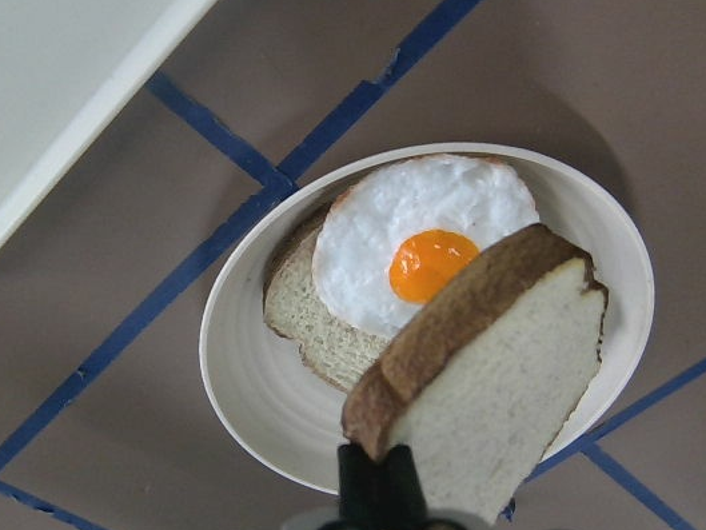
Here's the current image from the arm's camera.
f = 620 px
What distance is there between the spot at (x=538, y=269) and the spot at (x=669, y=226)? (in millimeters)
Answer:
157 millimeters
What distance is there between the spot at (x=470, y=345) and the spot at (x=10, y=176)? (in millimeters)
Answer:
192 millimeters
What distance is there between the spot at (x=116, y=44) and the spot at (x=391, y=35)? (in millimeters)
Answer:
98 millimeters
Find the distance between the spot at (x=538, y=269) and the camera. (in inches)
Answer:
6.3 inches
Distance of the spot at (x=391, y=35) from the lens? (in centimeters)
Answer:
22.6 centimeters
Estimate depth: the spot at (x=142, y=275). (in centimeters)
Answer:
27.1 centimeters
